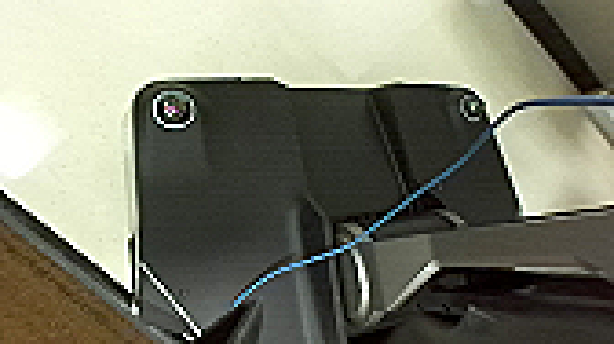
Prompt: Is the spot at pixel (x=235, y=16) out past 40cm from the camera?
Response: yes

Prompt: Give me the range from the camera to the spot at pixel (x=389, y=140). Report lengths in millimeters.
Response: Somewhere near 596mm.

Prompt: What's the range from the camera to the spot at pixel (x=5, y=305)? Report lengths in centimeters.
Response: Estimated at 56.5cm.

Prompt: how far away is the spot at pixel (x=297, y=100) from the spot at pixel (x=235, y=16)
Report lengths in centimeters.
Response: Approximately 44.0cm.

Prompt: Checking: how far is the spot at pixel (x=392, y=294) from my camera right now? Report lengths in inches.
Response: Approximately 13.5in.

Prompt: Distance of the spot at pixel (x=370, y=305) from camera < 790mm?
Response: yes

